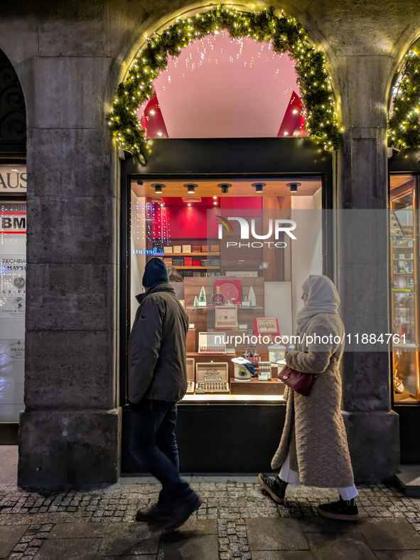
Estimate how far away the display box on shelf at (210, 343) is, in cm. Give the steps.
Endpoints: (198, 342), (225, 342)
Real size ≈ 33.7 cm
Size in the image = 225 − 198 = 27 px
Focal length ≈ 350 px
Depth = focal length × real size / size in the image = 350 × 33.7 / 27 = 436.9 cm
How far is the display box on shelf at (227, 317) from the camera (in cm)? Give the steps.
Endpoints: (226, 305), (226, 329)
Real size ≈ 29.1 cm
Size in the image = 329 − 305 = 24 px
Depth = focal length × real size / size in the image = 350 × 29.1 / 24 = 424.4 cm
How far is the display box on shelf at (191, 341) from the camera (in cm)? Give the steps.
Endpoints: (191, 328), (191, 352)
Real size ≈ 29.8 cm
Size in the image = 352 − 328 = 24 px
Depth = focal length × real size / size in the image = 350 × 29.8 / 24 = 434.6 cm
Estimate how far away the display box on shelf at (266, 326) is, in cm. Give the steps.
Endpoints: (254, 326), (279, 327)
Real size ≈ 29.8 cm
Size in the image = √((279 − 254)² + (327 − 326)²) = 25 px
Depth = focal length × real size / size in the image = 350 × 29.8 / 25 = 417.2 cm
